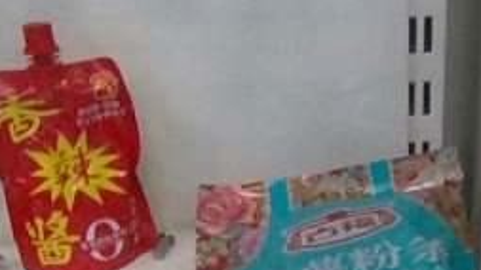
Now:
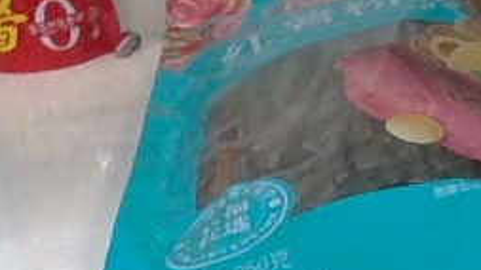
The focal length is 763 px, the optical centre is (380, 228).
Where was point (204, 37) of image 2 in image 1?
[231, 251]
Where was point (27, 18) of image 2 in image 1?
[80, 237]
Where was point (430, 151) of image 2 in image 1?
out of view
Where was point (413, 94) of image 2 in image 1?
out of view
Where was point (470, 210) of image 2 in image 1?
out of view
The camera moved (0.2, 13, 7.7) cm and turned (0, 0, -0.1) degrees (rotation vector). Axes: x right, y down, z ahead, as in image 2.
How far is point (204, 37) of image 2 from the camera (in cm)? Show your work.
Match in image 1: (231, 251)
Lens distortion: small
Without the rotation = (231, 251) rotated by (0, 0, 0.1) degrees = (231, 251)
Parallax in y = 251 - 37 = 214 px
Pixels from centre = 251 - 228 = 23 px
Depth = (focal length · move down - pixels from centre · move ahead) / parallax = (763 · 13 - 23 · 7.7) / 214 = (9919 - 177.1) / 214 = 9741.9 / 214 = 45.5 cm
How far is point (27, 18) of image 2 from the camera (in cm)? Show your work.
Match in image 1: (80, 237)
Lens distortion: small
Without the rotation = (80, 237) rotated by (0, 0, 0.1) degrees = (80, 236)
Parallax in y = 236 - 18 = 218 px
Pixels from centre = 236 - 228 = 8 px
Depth = (focal length · move down - pixels from centre · move ahead) / parallax = (763 · 13 - 8 · 7.7) / 218 = (9919 - 61.6) / 218 = 9857.4 / 218 = 45.2 cm
